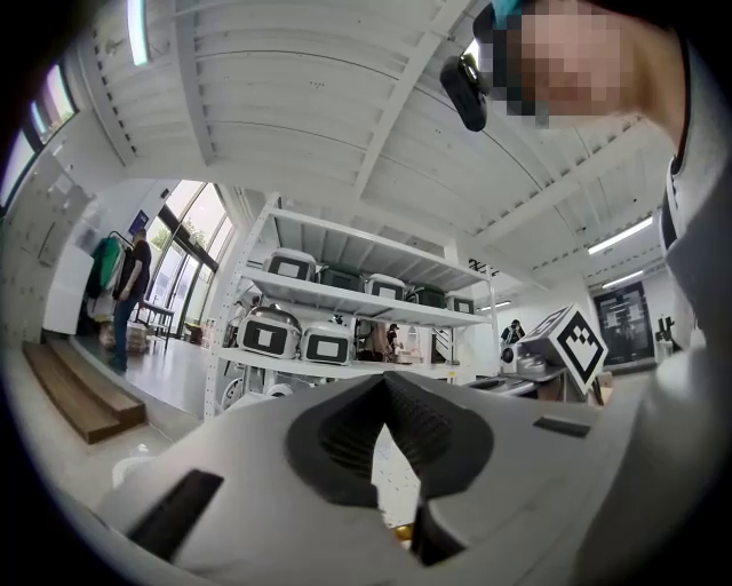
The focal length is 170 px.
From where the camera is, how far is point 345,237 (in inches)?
45.26

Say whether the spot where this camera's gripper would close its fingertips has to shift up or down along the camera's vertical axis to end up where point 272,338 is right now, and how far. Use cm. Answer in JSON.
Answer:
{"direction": "down", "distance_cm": 19.6}

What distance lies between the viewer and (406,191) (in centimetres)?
184.0

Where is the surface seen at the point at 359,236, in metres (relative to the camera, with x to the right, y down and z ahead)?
(-0.099, -0.355, 1.094)

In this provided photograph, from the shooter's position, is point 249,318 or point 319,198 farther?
point 319,198

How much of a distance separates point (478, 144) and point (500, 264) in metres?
2.114

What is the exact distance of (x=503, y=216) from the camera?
6.246 ft

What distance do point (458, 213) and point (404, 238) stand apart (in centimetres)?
214.1

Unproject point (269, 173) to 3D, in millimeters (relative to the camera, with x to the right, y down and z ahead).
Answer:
(-1166, -1296, 1512)

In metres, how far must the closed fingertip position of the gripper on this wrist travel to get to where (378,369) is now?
0.940

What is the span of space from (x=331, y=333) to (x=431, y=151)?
180.2 cm

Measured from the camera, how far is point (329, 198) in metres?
1.722

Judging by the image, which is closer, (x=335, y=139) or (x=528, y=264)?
(x=335, y=139)

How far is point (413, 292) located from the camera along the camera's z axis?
130.1 cm

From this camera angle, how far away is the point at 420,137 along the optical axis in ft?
4.001

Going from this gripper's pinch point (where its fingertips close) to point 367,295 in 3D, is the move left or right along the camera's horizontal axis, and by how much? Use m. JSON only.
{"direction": "left", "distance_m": 0.050}

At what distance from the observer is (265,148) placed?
1308 millimetres

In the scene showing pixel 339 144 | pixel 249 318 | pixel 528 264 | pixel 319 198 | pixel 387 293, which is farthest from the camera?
pixel 528 264

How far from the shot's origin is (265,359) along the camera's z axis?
2.348ft

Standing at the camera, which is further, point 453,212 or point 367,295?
point 453,212

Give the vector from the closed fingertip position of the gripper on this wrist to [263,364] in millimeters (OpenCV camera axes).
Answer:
(-539, 301, 593)

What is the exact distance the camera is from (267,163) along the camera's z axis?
1481 mm

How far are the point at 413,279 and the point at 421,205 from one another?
40.71 inches

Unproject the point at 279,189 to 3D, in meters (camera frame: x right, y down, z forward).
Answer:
(-1.011, -1.075, 1.540)

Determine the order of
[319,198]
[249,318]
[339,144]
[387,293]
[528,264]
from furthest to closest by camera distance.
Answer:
[528,264] > [319,198] > [339,144] > [387,293] > [249,318]

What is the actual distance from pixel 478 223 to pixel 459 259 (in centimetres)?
67.0

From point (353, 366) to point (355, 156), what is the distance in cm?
185.4
